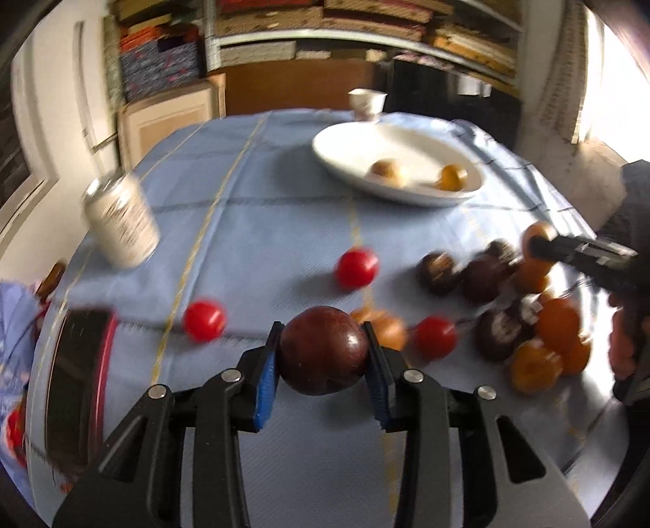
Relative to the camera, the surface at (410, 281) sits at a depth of 20.4 cm.
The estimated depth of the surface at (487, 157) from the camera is 42.2 cm.
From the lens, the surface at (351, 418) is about 12.9 cm away.
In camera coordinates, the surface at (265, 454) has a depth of 11.2 cm.
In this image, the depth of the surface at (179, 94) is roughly 90.8 cm.
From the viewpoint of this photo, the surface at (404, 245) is 23.3 cm away.
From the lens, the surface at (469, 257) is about 22.6 cm away.
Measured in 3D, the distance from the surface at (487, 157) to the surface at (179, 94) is 137.6 cm.
